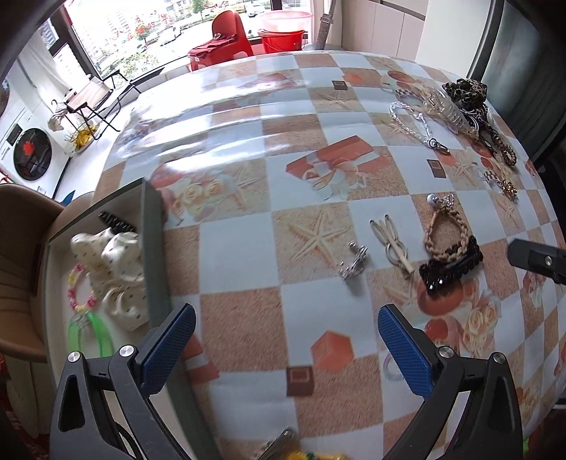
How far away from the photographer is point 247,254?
6.80 inches

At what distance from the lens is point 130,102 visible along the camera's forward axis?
1.382 m

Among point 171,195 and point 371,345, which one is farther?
point 171,195

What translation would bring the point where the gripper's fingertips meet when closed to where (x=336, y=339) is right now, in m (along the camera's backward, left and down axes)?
(-0.014, -0.037, 0.036)

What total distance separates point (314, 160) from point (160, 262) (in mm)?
171

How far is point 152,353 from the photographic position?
0.063 m

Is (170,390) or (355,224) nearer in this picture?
(170,390)

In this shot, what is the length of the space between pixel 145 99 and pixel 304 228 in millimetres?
411

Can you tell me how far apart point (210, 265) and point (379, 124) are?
0.240 meters

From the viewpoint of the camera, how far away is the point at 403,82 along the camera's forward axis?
0.817ft

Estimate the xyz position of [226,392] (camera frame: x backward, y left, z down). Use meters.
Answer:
(-0.135, 0.046, 0.116)

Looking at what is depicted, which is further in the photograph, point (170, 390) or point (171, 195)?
point (171, 195)

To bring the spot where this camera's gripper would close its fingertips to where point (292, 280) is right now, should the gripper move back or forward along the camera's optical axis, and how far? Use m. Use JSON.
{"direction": "forward", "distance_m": 0.032}

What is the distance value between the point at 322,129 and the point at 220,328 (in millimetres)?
222

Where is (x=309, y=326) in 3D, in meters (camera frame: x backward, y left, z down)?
(-0.150, -0.017, 0.061)

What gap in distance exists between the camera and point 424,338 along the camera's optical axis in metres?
0.071

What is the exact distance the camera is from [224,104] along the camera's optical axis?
0.815ft

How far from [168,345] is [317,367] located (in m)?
0.107

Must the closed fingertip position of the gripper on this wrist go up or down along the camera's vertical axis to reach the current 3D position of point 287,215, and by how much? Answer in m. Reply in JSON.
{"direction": "up", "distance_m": 0.057}

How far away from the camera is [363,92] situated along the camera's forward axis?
0.240 meters

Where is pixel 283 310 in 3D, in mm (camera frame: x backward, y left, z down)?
(-155, 2, 51)

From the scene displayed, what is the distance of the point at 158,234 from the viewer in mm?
174

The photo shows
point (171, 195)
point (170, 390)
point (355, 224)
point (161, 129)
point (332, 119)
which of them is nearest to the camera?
point (170, 390)

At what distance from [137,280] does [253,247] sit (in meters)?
0.101

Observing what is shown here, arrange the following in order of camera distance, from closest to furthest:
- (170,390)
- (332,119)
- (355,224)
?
(170,390), (355,224), (332,119)

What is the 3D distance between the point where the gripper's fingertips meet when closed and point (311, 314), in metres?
0.034

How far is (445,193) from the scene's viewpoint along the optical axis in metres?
0.179
